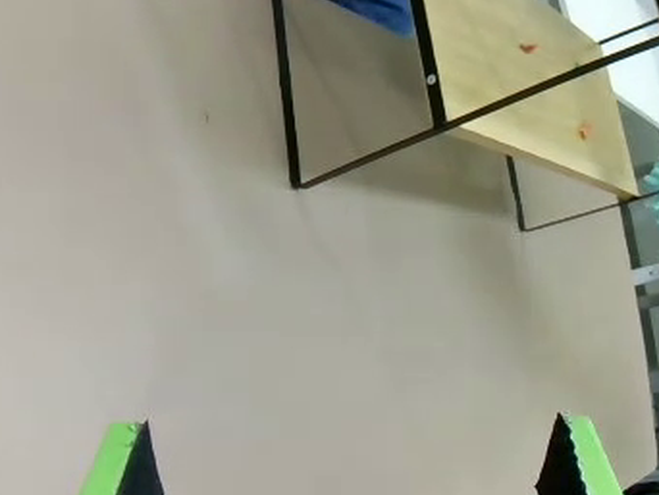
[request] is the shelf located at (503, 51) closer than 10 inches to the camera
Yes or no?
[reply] no
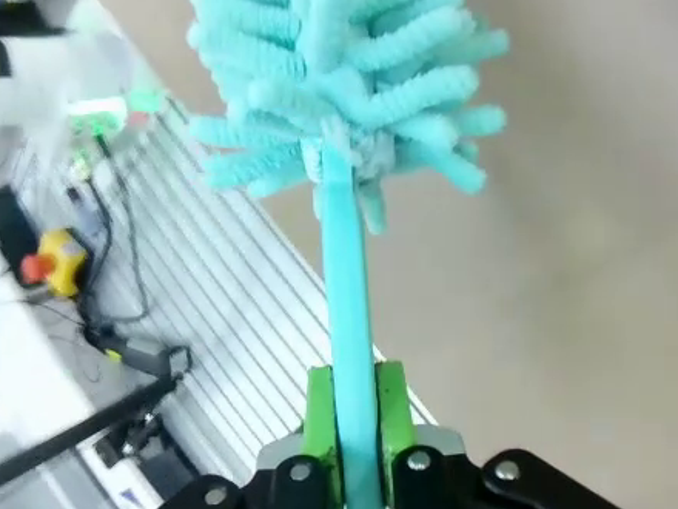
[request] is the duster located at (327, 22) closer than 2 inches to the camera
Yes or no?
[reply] no
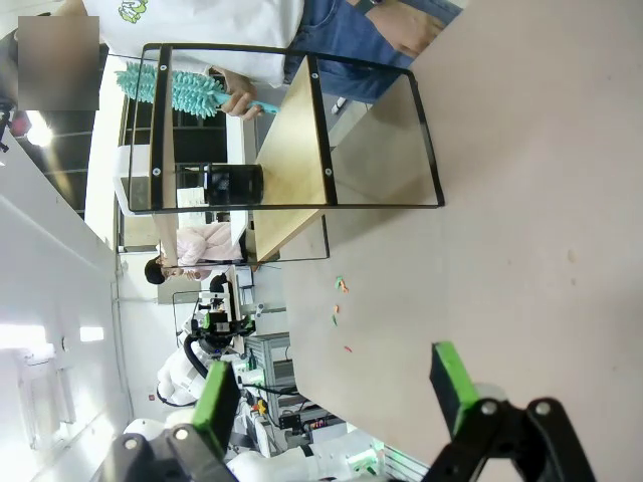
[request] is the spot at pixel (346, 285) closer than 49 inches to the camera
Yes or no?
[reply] yes
